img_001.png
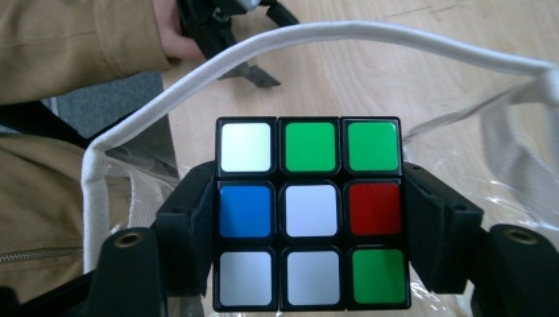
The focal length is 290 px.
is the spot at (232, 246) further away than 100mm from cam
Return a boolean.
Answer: False
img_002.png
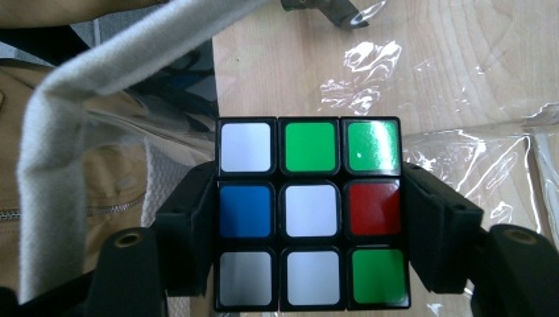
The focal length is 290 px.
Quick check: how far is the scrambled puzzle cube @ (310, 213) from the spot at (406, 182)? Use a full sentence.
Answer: As the crow flies, the scrambled puzzle cube @ (310, 213) to the spot at (406, 182) is 31mm.
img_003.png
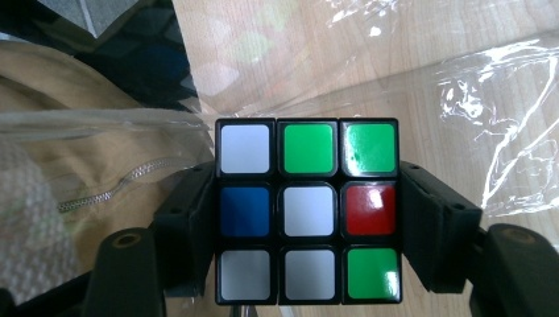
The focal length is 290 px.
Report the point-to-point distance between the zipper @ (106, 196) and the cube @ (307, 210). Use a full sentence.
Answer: The estimated distance from the cube @ (307, 210) to the zipper @ (106, 196) is 186mm.
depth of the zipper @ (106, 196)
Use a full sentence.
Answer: The zipper @ (106, 196) sits 213mm from the camera.
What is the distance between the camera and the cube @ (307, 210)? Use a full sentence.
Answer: The camera sees the cube @ (307, 210) at a depth of 89mm.
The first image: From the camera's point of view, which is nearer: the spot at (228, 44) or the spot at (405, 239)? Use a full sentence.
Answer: Depth-wise, of the spot at (228, 44) and the spot at (405, 239), the nearer is the spot at (405, 239).
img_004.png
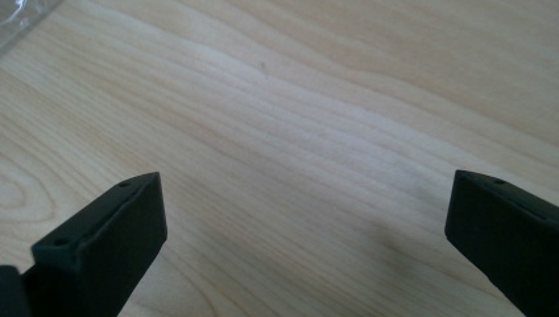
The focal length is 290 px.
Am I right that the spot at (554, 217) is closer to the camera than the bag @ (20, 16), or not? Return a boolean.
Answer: True
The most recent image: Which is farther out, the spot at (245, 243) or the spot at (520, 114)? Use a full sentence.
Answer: Between the spot at (245, 243) and the spot at (520, 114), the object deeper in the scene is the spot at (520, 114).
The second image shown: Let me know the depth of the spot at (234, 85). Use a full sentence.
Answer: From the lens, the spot at (234, 85) is about 265mm away.
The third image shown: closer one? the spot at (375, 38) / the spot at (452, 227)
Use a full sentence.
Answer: Comparing the spot at (375, 38) and the spot at (452, 227), the smaller distance from the camera belongs to the spot at (452, 227).
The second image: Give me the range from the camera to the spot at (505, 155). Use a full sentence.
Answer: The spot at (505, 155) sits 234mm from the camera.
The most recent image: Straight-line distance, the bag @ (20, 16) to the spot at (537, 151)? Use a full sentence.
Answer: The distance from the bag @ (20, 16) to the spot at (537, 151) is 258mm.
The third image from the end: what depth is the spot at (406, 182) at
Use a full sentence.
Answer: Relative to the camera, the spot at (406, 182) sits at a depth of 87mm.
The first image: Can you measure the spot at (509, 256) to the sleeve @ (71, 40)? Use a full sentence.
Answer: The spot at (509, 256) and the sleeve @ (71, 40) are 390mm apart.
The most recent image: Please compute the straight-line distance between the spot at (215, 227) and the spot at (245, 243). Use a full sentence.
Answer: The 3D distance between the spot at (215, 227) and the spot at (245, 243) comes to 14mm.
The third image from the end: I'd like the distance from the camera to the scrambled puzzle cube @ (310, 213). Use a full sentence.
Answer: Measured from the camera, the scrambled puzzle cube @ (310, 213) is 88mm away.
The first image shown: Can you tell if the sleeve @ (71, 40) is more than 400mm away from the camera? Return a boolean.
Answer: False
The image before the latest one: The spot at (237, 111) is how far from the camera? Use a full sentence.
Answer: As far as I can tell, the spot at (237, 111) is 204mm from the camera.
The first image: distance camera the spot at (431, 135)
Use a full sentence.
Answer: The camera sees the spot at (431, 135) at a depth of 333mm.
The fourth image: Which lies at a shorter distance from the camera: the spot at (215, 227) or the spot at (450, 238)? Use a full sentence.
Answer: Of the spot at (215, 227) and the spot at (450, 238), the camera is closer to the spot at (450, 238).
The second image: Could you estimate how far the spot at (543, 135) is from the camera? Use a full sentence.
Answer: The spot at (543, 135) sits 231mm from the camera.
